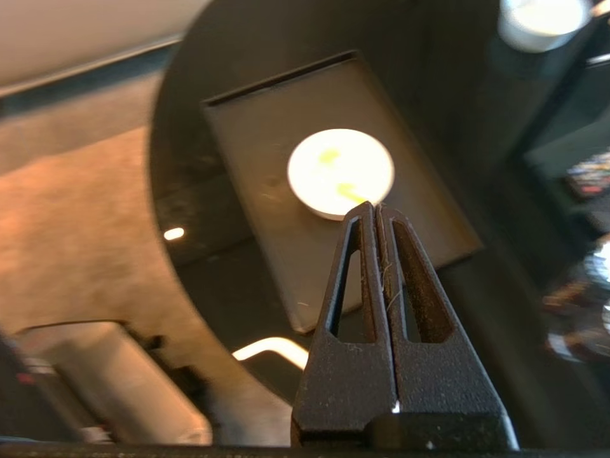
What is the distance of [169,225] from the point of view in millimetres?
546

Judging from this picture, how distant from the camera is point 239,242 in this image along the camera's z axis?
52.9 cm

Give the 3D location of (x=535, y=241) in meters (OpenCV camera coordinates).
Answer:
(0.297, 0.016, 0.500)

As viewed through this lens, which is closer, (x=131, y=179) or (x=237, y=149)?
(x=237, y=149)

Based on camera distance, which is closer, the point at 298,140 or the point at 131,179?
the point at 298,140

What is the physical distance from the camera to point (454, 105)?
596mm

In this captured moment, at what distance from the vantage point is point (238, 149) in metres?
0.58

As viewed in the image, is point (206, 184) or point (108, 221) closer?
point (206, 184)

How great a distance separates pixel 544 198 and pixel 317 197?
30.7 centimetres

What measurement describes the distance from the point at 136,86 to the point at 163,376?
89.9 cm

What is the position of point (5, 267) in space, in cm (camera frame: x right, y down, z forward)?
(-69.6, 9.0, 101.8)

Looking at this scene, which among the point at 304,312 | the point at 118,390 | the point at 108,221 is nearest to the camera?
the point at 304,312

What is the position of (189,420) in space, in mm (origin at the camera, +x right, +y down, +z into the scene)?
(-168, 279, 612)

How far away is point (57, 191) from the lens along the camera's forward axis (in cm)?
109.2

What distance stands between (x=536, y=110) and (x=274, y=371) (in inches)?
20.63

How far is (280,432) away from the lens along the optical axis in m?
0.83

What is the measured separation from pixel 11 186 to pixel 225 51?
2.567ft

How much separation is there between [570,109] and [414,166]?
0.27 m

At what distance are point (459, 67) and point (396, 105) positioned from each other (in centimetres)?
13.1

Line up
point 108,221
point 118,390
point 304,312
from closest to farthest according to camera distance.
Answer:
point 304,312 < point 118,390 < point 108,221

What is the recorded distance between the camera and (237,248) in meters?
0.53

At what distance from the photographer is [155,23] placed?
1.05 metres

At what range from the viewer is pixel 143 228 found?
1039 millimetres
